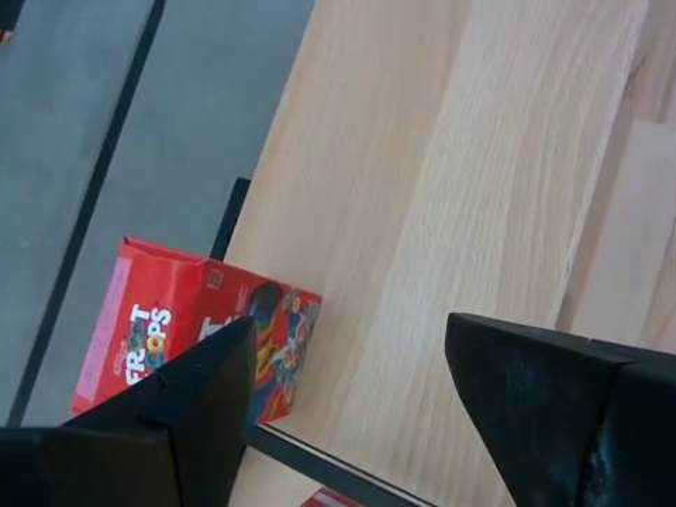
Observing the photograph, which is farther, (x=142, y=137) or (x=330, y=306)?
(x=142, y=137)

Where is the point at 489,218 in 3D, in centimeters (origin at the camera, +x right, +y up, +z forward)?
(8.2, 1.9, 25.4)

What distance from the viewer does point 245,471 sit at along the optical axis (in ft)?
1.361

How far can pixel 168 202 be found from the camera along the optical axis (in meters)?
1.579

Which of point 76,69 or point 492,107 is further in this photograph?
point 76,69

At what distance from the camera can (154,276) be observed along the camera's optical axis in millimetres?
163

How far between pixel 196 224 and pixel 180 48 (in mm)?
722

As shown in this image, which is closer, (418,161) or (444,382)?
(444,382)

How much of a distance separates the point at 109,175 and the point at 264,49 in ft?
2.469

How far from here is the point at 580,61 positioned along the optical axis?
25.7 cm

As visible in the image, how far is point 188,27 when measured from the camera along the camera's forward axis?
1719 millimetres

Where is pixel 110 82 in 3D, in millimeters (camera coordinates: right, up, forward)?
(-929, 699, 1797)

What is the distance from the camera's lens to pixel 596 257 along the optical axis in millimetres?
369

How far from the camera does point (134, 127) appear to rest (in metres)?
1.706

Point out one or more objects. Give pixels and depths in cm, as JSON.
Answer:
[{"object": "red box", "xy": [179, 303], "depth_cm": 15.9}]

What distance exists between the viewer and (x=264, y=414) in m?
0.231

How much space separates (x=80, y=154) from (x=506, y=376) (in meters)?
2.040

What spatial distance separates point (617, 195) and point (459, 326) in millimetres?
340
